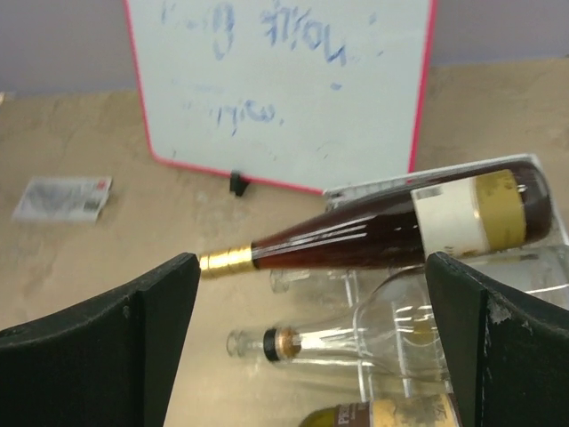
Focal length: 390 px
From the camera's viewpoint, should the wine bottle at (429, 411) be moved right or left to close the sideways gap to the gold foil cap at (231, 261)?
left
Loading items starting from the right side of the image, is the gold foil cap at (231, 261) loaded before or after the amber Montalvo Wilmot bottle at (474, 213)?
after
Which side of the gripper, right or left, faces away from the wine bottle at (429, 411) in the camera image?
left
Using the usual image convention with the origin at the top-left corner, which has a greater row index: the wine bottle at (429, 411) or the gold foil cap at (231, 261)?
the wine bottle
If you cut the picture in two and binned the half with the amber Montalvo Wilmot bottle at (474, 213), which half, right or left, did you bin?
right
